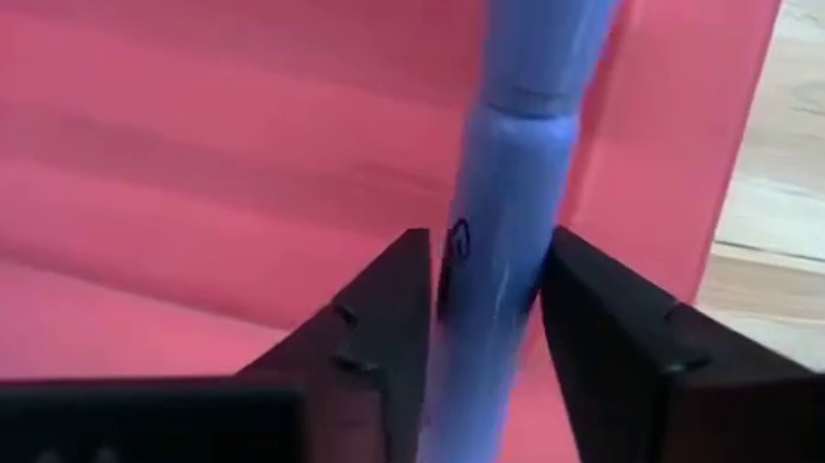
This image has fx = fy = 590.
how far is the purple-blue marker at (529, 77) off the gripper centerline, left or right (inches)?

0.1 inches right.

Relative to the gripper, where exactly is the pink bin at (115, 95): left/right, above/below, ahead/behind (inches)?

4.2 inches left; 0.4 inches up; 2.9 inches forward.

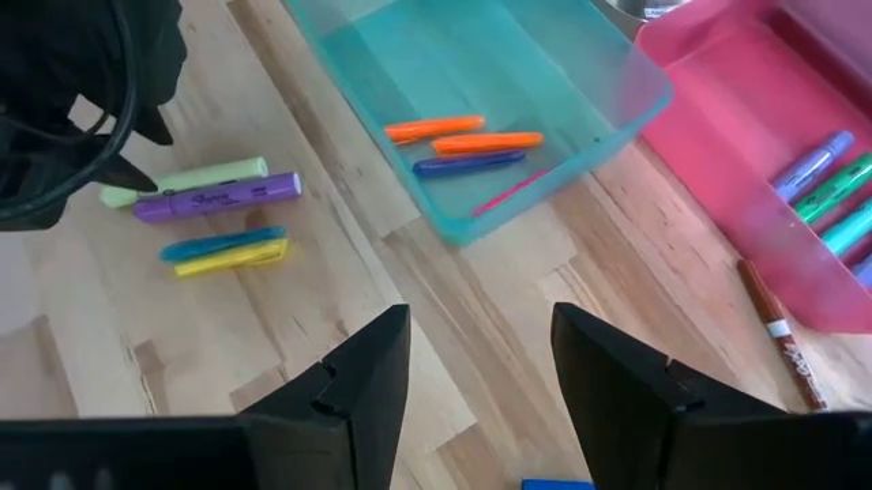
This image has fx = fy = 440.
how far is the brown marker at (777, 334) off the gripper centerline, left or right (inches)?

8.5 inches right.

